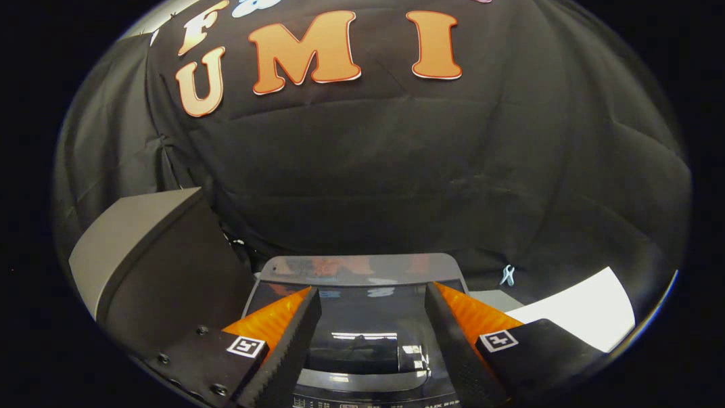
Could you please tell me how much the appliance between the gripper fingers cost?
I'm sorry, but I can't tell its price from the photo.
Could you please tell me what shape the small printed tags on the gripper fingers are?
The small printed tags are square.
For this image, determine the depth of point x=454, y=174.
~77.0cm
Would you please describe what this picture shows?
A wide-angle view shows two black and orange gripper fingers in front of an appliance with a dark glossy front, with a black cloth hung behind it bearing large orange and pale letters.
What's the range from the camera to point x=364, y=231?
~93.8cm
